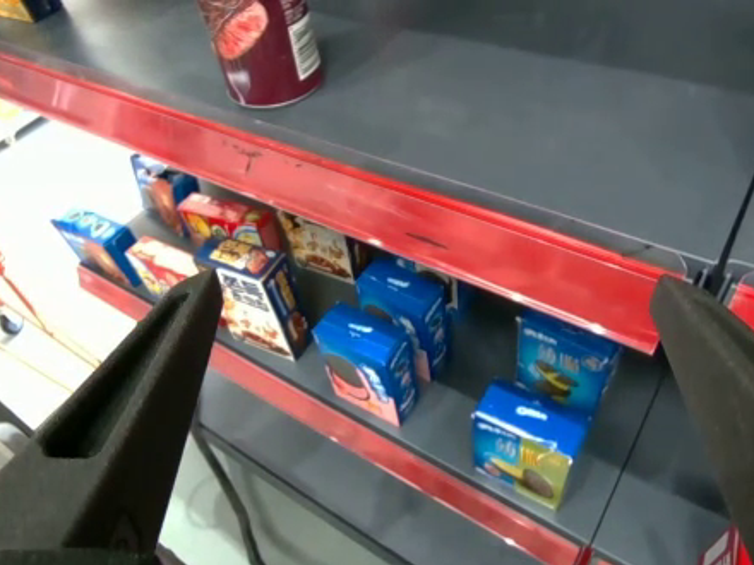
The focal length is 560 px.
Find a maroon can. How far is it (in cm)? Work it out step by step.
Location: (259, 28)
Endpoints: (220, 58), (313, 34)
Apparent span = √((313 − 220)² + (58 − 34)²) = 96 px
Real span ≈ 5.9 cm
Depth = focal length × real span / apparent span = 560 × 5.9 / 96 = 34.4 cm
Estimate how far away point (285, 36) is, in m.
0.338
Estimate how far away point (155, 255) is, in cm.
75.9
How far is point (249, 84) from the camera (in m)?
0.357
